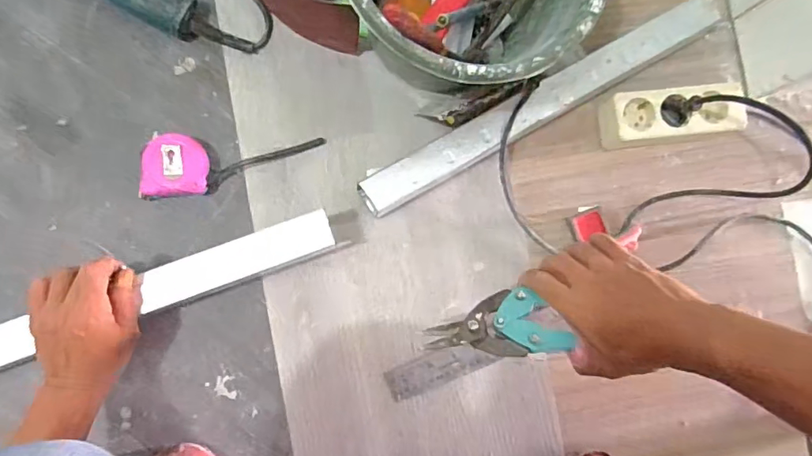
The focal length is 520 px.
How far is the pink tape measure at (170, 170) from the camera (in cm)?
56.3
